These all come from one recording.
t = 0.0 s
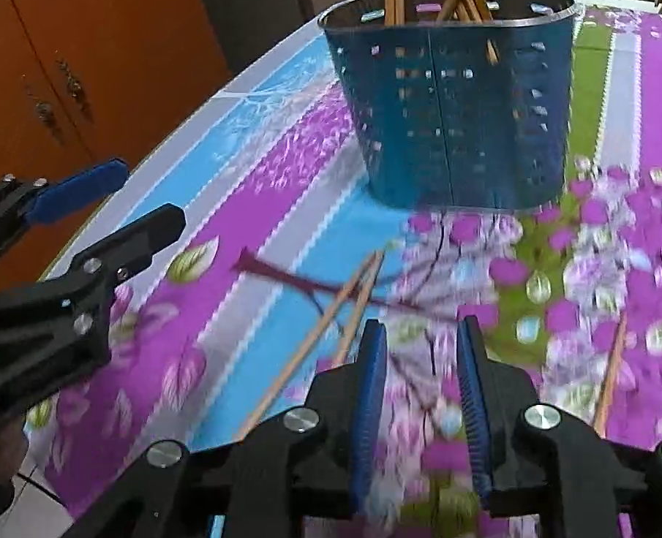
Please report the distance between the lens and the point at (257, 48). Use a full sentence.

In this image, the depth of the point at (257, 48) is roughly 103.6 centimetres.

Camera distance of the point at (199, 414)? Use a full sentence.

The distance between the lens and the point at (199, 414) is 27.0 centimetres.

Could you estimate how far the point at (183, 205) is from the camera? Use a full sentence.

The point at (183, 205) has a depth from the camera of 42.2 centimetres.

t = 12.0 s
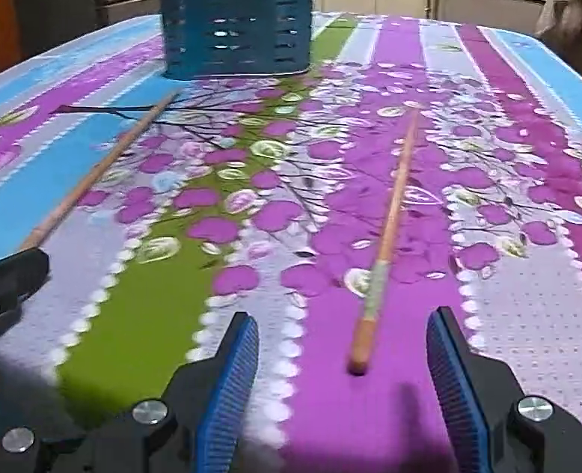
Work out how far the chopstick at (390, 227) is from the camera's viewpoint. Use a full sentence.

The distance between the lens and the chopstick at (390, 227) is 20.5 centimetres.

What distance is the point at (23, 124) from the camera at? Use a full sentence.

The range from the camera to the point at (23, 124) is 34.9 centimetres.

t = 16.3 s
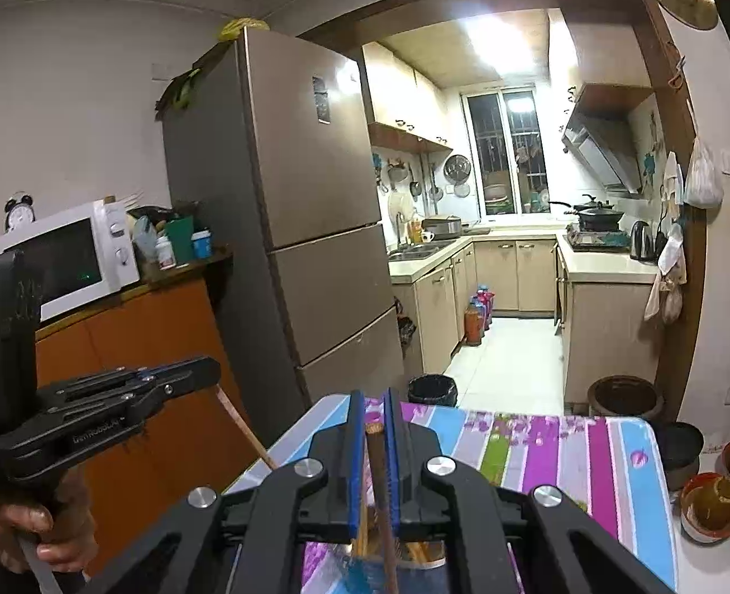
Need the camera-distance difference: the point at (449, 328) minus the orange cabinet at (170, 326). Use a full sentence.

In this image, the point at (449, 328) is behind the orange cabinet at (170, 326) by roughly 148.4 centimetres.

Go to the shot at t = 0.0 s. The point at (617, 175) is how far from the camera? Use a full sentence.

By my estimate, the point at (617, 175) is 28.0 centimetres from the camera.

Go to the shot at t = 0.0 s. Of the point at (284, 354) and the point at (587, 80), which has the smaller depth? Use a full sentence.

Comparing the point at (284, 354) with the point at (587, 80), the nearer to the camera is the point at (284, 354).

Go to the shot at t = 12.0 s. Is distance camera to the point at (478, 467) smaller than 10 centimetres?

yes

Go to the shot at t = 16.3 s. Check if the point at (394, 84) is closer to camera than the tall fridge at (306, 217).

no

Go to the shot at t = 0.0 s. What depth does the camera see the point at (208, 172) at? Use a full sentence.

Seen from the camera, the point at (208, 172) lies at a depth of 44.4 centimetres.

